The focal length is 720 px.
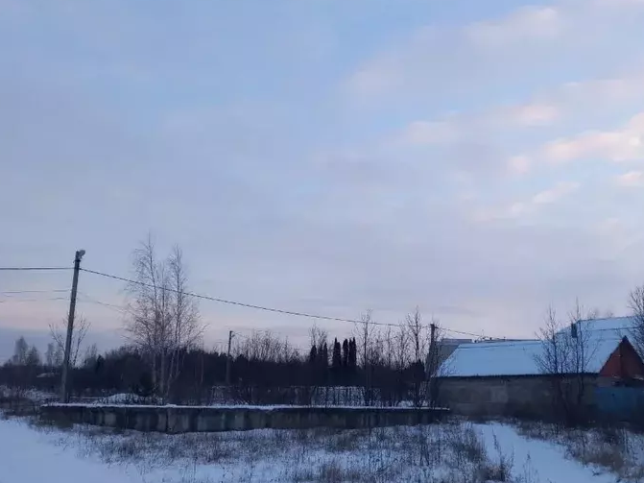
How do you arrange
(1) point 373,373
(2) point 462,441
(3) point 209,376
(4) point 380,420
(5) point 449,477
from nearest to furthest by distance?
(5) point 449,477 → (2) point 462,441 → (4) point 380,420 → (1) point 373,373 → (3) point 209,376

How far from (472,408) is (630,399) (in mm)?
15960

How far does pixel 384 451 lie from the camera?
1722 cm

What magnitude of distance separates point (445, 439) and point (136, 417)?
10811 mm

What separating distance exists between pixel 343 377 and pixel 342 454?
47.3 m

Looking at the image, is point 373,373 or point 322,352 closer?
point 373,373

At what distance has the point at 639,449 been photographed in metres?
16.6

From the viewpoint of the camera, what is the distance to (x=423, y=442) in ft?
61.9

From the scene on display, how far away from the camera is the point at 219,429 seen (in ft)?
82.5

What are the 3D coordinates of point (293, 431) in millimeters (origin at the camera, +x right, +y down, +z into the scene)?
(-998, 6623, 24829)

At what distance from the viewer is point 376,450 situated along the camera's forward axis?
57.3 ft

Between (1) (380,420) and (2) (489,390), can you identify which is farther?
(2) (489,390)

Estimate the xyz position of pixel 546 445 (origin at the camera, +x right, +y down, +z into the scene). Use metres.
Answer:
(6.50, 5.90, 20.37)

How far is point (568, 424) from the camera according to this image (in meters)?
28.5

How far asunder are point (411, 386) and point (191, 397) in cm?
1376

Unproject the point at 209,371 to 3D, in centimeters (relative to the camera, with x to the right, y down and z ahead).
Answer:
(-930, 1078, 5963)

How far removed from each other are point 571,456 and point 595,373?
23.1 metres

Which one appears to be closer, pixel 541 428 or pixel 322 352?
pixel 541 428

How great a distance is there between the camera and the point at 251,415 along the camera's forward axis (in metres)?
26.1

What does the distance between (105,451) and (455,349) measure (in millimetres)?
36006

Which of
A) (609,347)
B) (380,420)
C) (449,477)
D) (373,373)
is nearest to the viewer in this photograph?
(449,477)

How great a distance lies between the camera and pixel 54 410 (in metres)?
25.7

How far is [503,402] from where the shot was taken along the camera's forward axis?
4231cm
